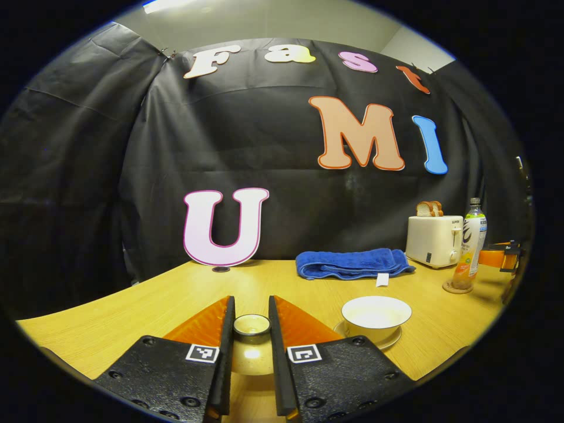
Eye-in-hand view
[INFO] the surface at (x=126, y=321) / the surface at (x=269, y=188) distance: 67.8 cm.
[INFO] the surface at (x=126, y=321) z distance from camera: 17.5 cm.
[INFO] depth excess of the surface at (x=133, y=104) over the surface at (x=218, y=283): 15.4 cm.
[INFO] the surface at (x=315, y=199) depth from viewpoint: 73.0 cm.
[INFO] the surface at (x=268, y=112) camera distance: 70.9 cm.
